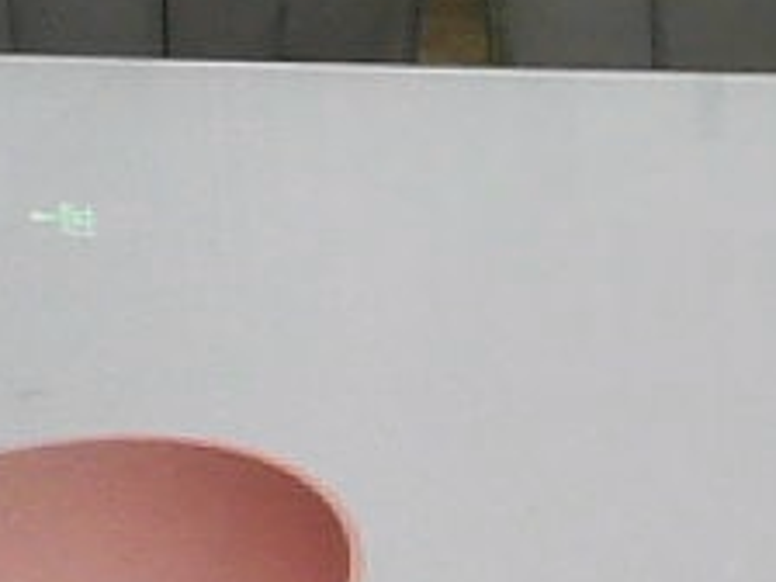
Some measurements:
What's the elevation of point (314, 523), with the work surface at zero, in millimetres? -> Around 54 millimetres.
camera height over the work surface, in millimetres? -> Around 262 millimetres.
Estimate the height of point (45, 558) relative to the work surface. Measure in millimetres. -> Around 37 millimetres.
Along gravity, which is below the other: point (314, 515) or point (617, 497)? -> Point (617, 497).
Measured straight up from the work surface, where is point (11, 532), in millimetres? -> Around 44 millimetres.
